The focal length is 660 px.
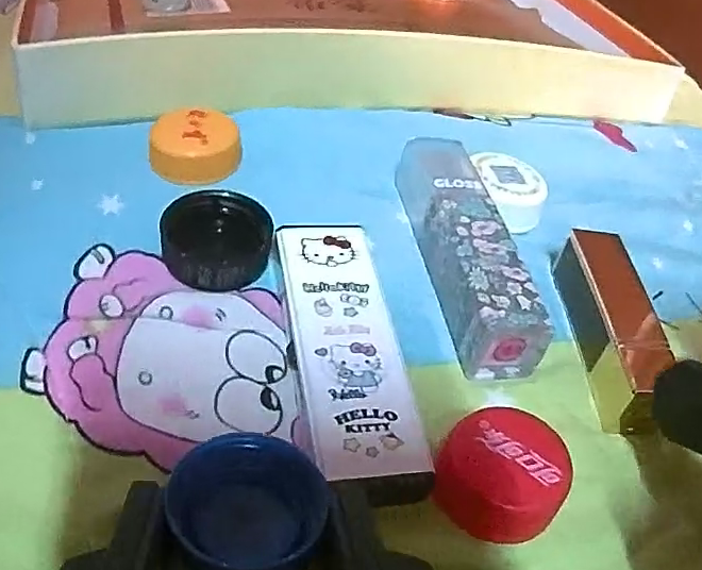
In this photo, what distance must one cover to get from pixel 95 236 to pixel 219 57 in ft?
0.27

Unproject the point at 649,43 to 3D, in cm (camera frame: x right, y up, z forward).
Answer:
(16.1, 12.8, 30.6)

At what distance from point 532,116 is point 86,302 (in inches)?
8.21

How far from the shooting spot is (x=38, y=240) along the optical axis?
0.17 metres

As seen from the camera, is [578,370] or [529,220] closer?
[578,370]

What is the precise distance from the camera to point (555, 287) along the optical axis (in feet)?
0.64

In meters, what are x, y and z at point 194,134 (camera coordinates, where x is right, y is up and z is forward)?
(-0.049, 0.048, 0.201)

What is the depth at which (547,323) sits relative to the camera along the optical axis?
15.6 cm

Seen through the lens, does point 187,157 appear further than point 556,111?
No

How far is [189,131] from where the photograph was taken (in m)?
0.20

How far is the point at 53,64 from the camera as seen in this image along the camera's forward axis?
0.634ft

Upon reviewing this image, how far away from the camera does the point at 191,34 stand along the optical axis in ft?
0.67

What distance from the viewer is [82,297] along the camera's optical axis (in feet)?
0.51

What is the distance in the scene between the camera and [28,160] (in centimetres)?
19.4

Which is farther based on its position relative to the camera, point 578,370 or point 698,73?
point 698,73

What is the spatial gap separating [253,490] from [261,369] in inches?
1.41

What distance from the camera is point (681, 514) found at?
0.467 ft

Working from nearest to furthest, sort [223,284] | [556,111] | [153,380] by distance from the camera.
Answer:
[153,380], [223,284], [556,111]

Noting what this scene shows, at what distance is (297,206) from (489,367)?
78 millimetres

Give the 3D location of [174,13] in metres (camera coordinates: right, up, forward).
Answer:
(-0.081, 0.134, 0.293)

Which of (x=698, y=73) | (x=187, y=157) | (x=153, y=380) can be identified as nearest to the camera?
(x=153, y=380)

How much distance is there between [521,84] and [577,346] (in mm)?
134

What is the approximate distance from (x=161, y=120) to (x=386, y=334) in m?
0.11
